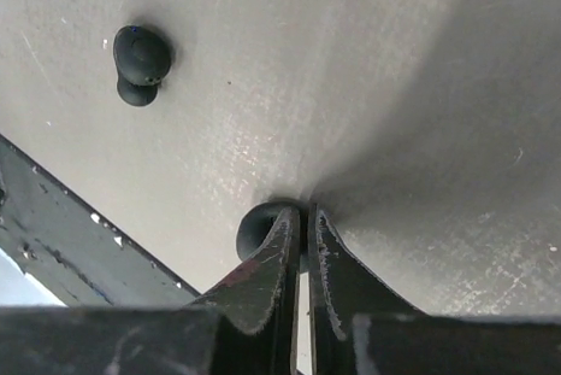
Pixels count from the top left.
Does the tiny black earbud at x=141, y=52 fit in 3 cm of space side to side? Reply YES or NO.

YES

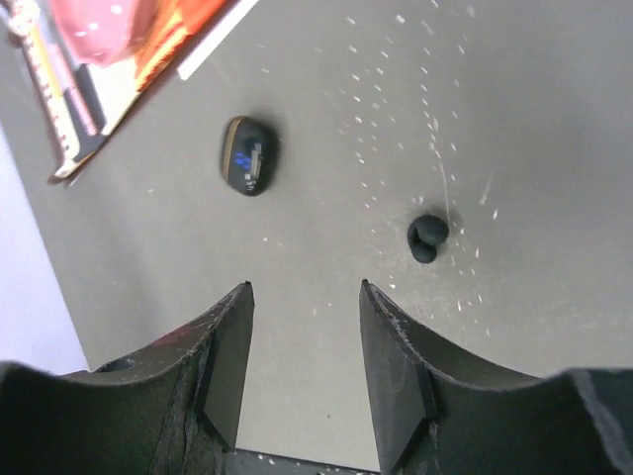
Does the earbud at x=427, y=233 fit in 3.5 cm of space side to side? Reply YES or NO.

YES

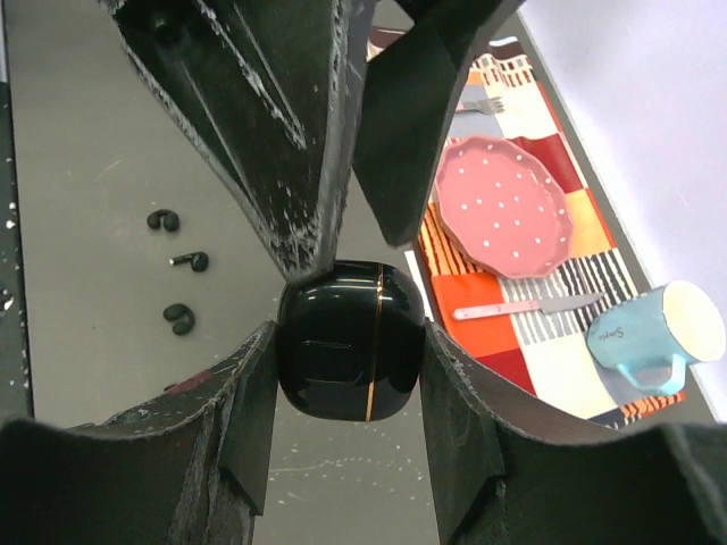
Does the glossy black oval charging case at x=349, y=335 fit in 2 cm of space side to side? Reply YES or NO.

NO

